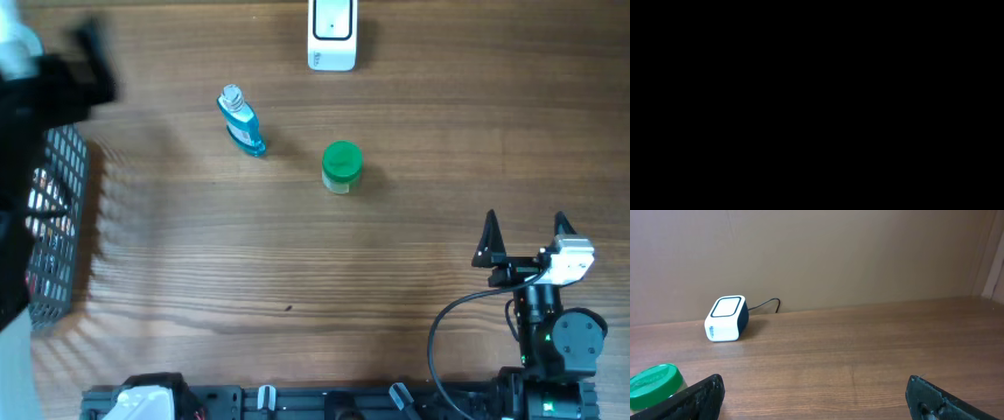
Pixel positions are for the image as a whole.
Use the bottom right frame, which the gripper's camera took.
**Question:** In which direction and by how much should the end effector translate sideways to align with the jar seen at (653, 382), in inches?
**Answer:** left by 8.7 inches

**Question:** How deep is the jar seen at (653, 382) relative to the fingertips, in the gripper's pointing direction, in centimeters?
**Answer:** 12.0 centimeters

